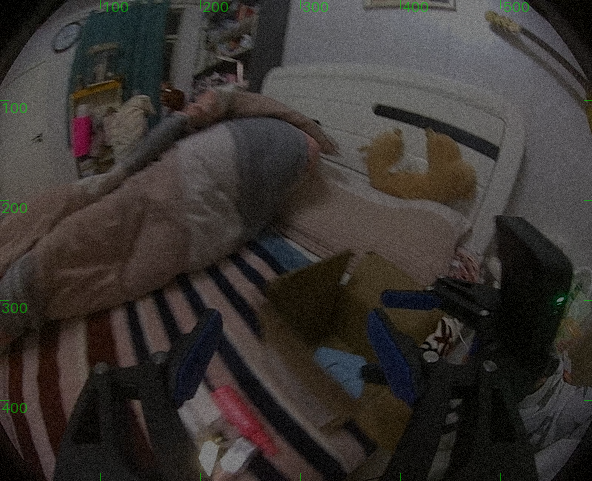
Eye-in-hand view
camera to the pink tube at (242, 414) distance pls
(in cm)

Around 23.4 cm.

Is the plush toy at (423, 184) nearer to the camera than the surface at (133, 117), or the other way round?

The plush toy at (423, 184).

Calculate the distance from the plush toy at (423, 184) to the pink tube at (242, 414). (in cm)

Around 77.5 cm.

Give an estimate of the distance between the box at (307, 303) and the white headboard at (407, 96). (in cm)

Around 85.4 cm.

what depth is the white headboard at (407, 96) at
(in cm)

Around 64.2 cm.

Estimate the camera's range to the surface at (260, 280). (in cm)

Around 48.2 cm.

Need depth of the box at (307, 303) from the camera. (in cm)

Around 30.4 cm.

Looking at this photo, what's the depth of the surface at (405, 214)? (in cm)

Around 58.0 cm.

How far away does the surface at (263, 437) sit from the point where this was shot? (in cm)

Around 21.5 cm.

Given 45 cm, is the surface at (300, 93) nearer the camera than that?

No.

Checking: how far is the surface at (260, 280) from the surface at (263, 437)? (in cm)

Around 32.1 cm.

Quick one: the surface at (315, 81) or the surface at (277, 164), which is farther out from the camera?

The surface at (315, 81).

